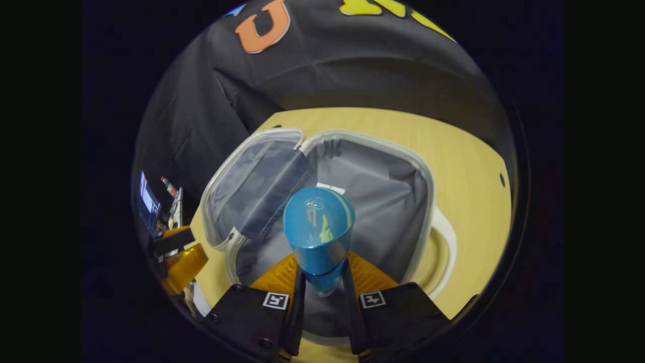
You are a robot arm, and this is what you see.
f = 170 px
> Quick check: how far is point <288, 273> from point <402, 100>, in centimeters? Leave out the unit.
62.9
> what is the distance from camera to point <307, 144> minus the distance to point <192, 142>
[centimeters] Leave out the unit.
-31.4
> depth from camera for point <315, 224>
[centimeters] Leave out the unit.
7.8
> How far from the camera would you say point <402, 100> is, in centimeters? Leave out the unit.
43.1
